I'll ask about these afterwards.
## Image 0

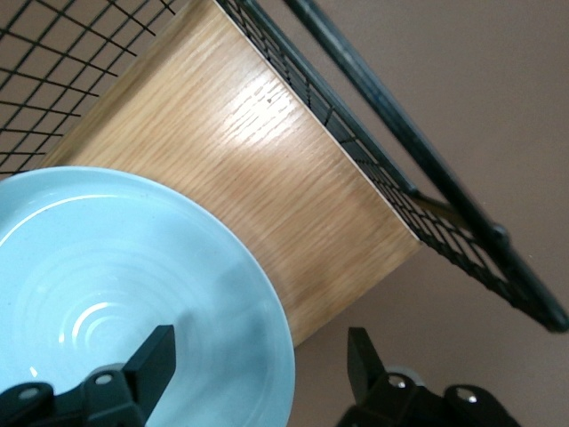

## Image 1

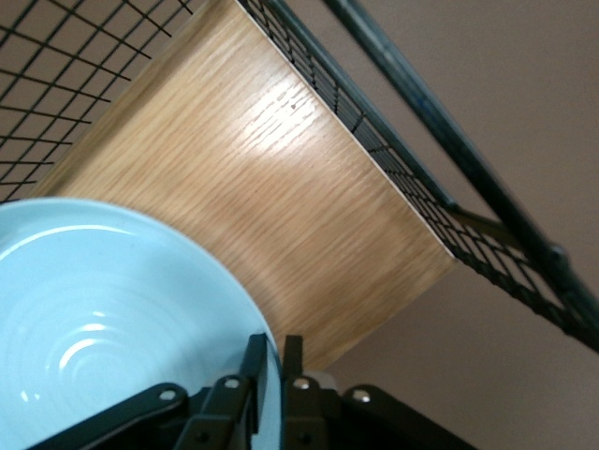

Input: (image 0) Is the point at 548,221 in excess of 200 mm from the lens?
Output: yep
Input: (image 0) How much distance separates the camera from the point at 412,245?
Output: ~159 mm
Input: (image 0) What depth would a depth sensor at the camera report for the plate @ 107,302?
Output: ~172 mm
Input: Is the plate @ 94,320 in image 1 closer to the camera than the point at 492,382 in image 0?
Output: yep
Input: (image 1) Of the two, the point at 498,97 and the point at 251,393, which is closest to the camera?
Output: the point at 251,393
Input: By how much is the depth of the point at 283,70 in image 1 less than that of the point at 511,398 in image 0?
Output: 193 mm
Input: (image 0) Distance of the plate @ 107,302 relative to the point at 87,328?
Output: ~19 mm
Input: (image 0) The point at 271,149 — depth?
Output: ~158 mm
